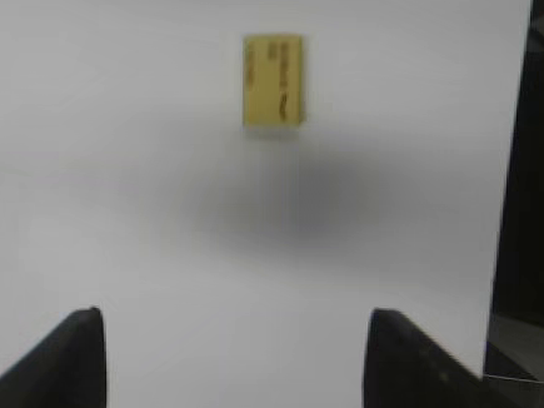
Looking at the yellow eraser, how wide is it, in centimetres? Digits only.
=> 2.0
What is the maximum extent of the yellow eraser, in centimetres? Digits only.
=> 3.2
